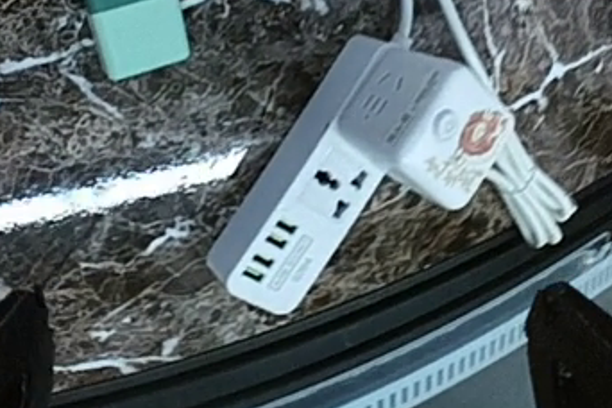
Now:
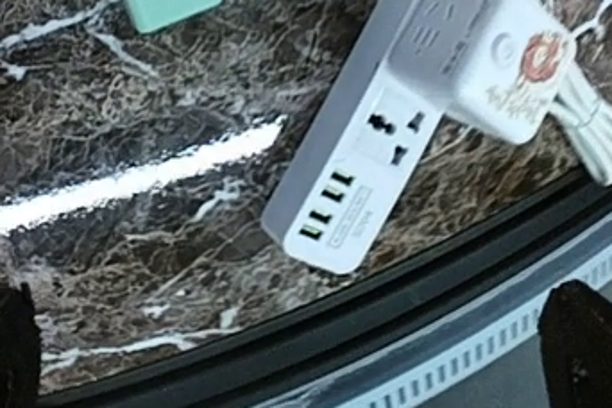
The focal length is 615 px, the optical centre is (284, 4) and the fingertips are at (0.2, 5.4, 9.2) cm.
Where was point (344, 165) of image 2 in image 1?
[289, 215]
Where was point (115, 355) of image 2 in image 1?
[60, 373]
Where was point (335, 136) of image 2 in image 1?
[282, 188]
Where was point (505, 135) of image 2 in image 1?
[441, 201]
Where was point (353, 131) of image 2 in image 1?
[299, 184]
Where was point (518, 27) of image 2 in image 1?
[460, 104]
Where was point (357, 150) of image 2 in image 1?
[302, 202]
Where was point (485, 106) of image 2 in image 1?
[424, 174]
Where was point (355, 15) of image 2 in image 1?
[311, 75]
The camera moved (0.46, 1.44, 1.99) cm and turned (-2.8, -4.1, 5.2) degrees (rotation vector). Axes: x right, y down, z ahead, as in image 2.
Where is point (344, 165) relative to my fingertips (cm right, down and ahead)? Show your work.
Match in image 1: (289, 215)
Lens distortion: too large to triangulate
Estimated depth ≈ 28.6 cm
Right of the camera ≈ 2.9 cm
Down from the camera ≈ 7.7 cm
From the fingertips = (right, down, depth) - fingertips = (2.9, 7.7, 28.6) - (0.2, 5.4, 9.2) = (2.7, 2.3, 19.4) cm
Between the fingers? no
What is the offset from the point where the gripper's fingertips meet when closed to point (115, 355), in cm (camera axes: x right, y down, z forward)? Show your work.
Match in image 1: (60, 373)
Lens distortion: too large to triangulate
Estimated depth ≈ 28.1 cm
Right of the camera ≈ -8.9 cm
Down from the camera ≈ 18.6 cm
From the fingertips = (right, down, depth) - fingertips = (-8.9, 18.6, 28.1) - (0.2, 5.4, 9.2) = (-9.1, 13.2, 18.9) cm
Between the fingers? no
